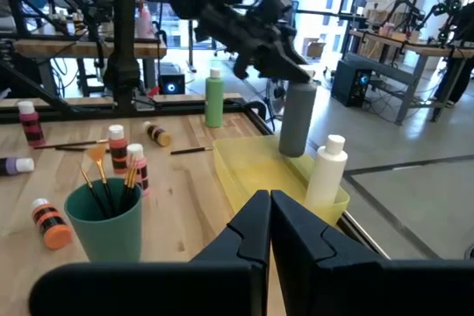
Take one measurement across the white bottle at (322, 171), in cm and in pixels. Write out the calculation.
Real size ≈ 4.7 cm
Opposite edges: (312, 169), (341, 177)
Size in pixels = √((341 − 312)² + (177 − 169)²) = 30 px
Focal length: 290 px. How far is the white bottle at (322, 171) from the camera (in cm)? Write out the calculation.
Depth = focal length × real size ÷ size in pixels = 290 × 4.7 ÷ 30 = 45.4 cm
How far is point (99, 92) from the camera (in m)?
2.923
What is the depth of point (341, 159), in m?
0.451
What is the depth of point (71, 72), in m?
2.590
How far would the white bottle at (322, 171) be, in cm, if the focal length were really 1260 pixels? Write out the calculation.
Depth = focal length × real size ÷ size in pixels = 1260 × 4.7 ÷ 30 = 197.4 cm
